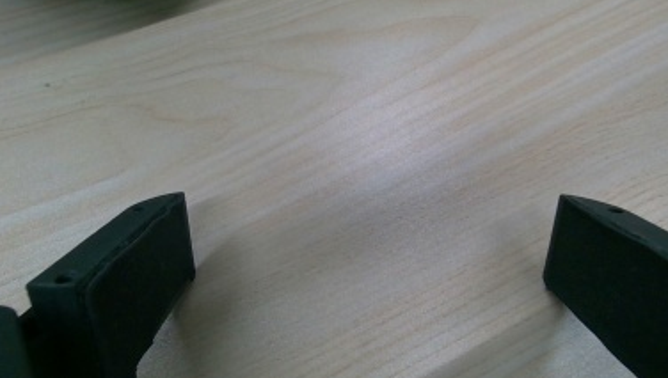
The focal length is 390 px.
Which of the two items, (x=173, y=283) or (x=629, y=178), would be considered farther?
(x=629, y=178)

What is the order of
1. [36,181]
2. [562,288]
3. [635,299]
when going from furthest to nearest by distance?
[36,181] → [562,288] → [635,299]

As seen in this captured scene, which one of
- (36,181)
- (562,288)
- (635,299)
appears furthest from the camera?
(36,181)

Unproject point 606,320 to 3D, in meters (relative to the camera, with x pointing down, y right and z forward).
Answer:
(0.025, 0.052, 0.073)

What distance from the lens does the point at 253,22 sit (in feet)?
0.46

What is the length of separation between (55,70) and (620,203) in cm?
18.3

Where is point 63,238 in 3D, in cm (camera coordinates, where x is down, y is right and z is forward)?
(1.4, -7.4, 10.4)

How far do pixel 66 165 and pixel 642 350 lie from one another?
0.15 metres

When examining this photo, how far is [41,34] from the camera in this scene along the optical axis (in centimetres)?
13.9

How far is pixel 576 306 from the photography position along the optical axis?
0.267 ft

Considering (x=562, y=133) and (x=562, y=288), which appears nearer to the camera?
(x=562, y=288)

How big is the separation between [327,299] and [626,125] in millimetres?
108

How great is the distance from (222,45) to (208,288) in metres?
0.09

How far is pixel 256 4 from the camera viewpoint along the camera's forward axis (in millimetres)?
145

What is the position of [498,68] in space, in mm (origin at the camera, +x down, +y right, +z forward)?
(-41, 56, 131)

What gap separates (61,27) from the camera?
140mm

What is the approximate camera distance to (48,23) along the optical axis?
141mm

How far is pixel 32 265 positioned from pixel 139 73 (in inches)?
2.66

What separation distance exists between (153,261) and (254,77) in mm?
76

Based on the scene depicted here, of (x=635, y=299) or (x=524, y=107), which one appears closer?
(x=635, y=299)

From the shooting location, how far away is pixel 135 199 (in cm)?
10.9

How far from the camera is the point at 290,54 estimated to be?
5.27 inches

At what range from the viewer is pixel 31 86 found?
128mm
